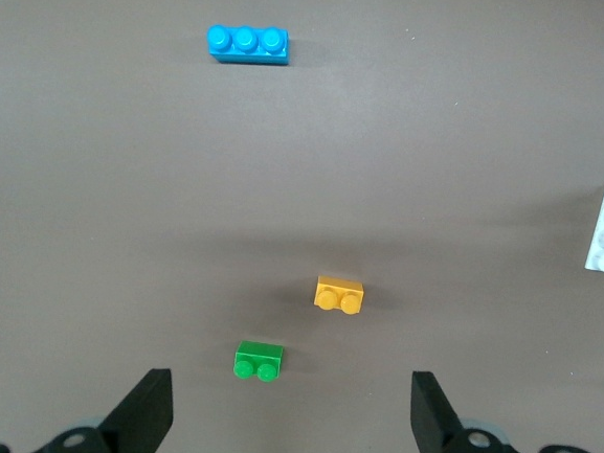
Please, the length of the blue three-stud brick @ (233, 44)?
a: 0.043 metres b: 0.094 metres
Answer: b
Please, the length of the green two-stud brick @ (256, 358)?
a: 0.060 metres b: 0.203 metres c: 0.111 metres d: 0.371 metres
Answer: a
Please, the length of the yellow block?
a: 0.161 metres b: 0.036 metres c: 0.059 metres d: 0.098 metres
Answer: c
